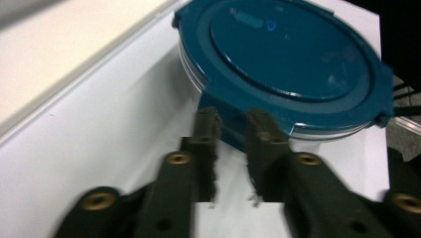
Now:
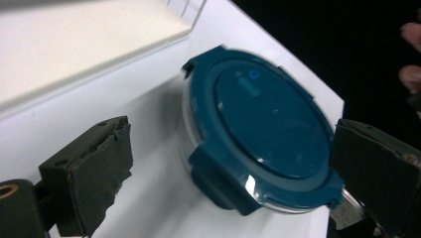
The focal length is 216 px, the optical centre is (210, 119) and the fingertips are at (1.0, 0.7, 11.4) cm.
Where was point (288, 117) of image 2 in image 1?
[304, 39]
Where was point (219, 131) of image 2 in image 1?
[224, 72]
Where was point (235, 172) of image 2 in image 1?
[250, 109]
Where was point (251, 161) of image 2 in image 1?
[269, 94]
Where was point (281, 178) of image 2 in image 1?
[310, 103]
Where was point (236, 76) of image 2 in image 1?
[232, 14]
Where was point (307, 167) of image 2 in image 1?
[340, 85]
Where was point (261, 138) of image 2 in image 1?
[275, 67]
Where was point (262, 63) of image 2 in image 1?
out of view
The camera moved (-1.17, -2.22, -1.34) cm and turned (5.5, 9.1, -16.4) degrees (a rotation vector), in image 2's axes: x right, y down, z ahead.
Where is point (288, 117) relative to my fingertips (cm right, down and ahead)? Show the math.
Match in image 1: (304, 39)
Lens distortion: small
Corrected for the turn = (304, 39) rotated by (-5.5, -9.1, 16.4) degrees = (278, 88)
Disparity in y = 88 - 117 = -29 px
Pixels from centre = 88 - 119 = -31 px
Depth = (focal length · move down - pixels from centre · move ahead) / disparity = (216 · (-2.22) - (-31) · (-1.34)) / (-29) = (-479.52 - 41.54) / (-29) = -521.06 / (-29) = 18.0 cm
Right of the camera = (x - centre x) · depth / focal length = (288 - 210) · 18.0 / 216 = 6.5 cm
Down from the camera = (y - centre y) · depth / focal length = (117 - 119) · 18.0 / 216 = -0.2 cm
Offset = (right, down, depth) - fingertips = (6.5, -0.2, 18.0) - (1.0, 0.7, 11.4) = (5.5, -0.9, 6.6) cm
Would the fingertips close on that exact spot? no
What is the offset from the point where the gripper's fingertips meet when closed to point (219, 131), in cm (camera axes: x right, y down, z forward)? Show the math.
Match in image 1: (224, 72)
Lens distortion: small
Corrected for the turn = (224, 72) rotated by (-5.5, -9.1, 16.4) degrees = (200, 94)
Disparity in y = 94 - 131 = -37 px
Pixels from centre = 94 - 119 = -25 px
Depth = (focal length · move down - pixels from centre · move ahead) / disparity = (216 · (-2.22) - (-25) · (-1.34)) / (-37) = (-479.52 - 33.5) / (-37) = -513.02 / (-37) = 13.9 cm
Right of the camera = (x - centre x) · depth / focal length = (219 - 210) · 13.9 / 216 = 0.6 cm
Down from the camera = (y - centre y) · depth / focal length = (131 - 119) · 13.9 / 216 = 0.8 cm
Offset = (right, down, depth) - fingertips = (0.6, 0.8, 13.9) - (1.0, 0.7, 11.4) = (-0.4, 0.1, 2.5) cm
Would the fingertips close on that exact spot? no
